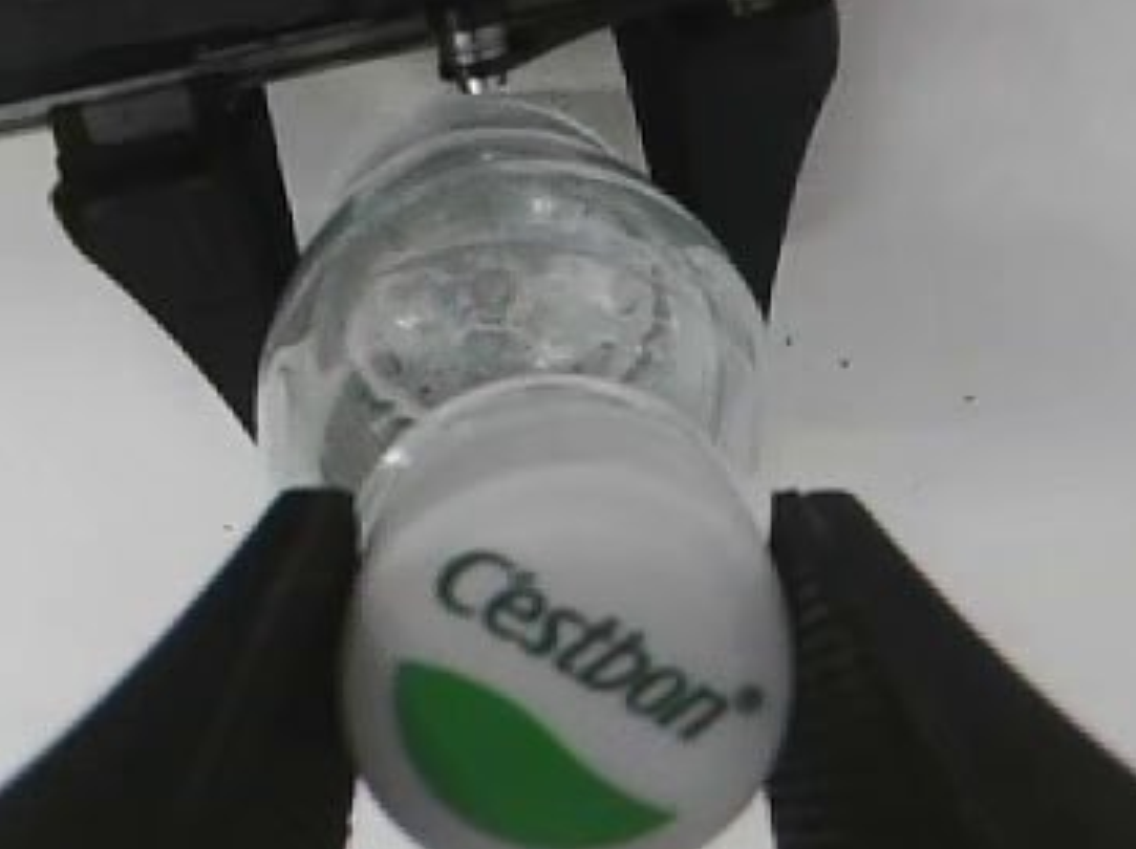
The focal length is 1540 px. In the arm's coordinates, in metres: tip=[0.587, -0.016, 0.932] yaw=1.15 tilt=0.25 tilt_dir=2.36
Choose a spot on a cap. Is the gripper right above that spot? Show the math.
Cap: at (564, 668)
Where the gripper would land: (569, 612)
Gap right in the image ~ -0.002 m
Gap up in the image ~ 0.004 m
Image right, in the arm's axes = (cos(yaw), sin(yaw)) = (cos(1.15), sin(1.15)) = (0.408, 0.913)
Image up, in the arm's axes = (-sin(yaw), cos(yaw)) = (-0.913, 0.408)
Move = gap right * image right + gap up * image up = -0.002 * (0.408, 0.913) + 0.004 * (-0.913, 0.408) = (-0.004, 0.000) m
Goal = tip + move = (0.587, -0.016) + (-0.004, 0.000) = (0.583, -0.016) m
Distance to move = sqrt((-0.004)**2 + 0.000**2) = 0.004 m
Lined up (within 0.02 m)? 0.004 < 0.02, so yes
